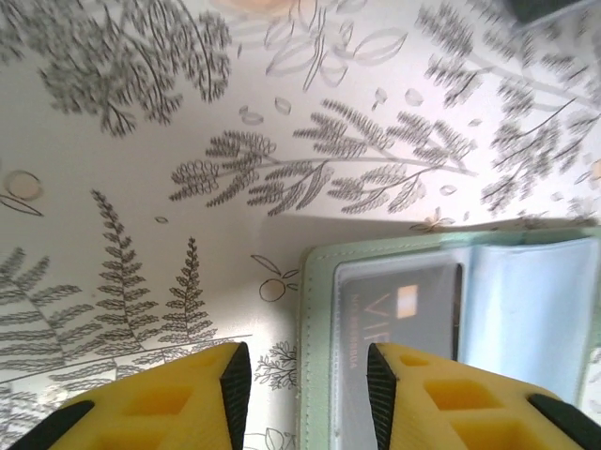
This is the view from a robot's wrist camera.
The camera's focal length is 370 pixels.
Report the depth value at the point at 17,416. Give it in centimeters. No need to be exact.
10 cm.
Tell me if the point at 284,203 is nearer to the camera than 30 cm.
Yes.
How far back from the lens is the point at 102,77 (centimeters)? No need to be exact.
9 cm.
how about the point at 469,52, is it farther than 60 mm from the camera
Yes.
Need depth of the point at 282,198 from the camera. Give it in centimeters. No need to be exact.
12 cm.
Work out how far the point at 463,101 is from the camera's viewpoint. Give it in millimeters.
134 mm.
